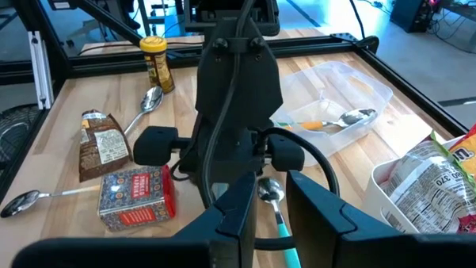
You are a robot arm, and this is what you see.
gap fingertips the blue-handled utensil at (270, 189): 25.8cm
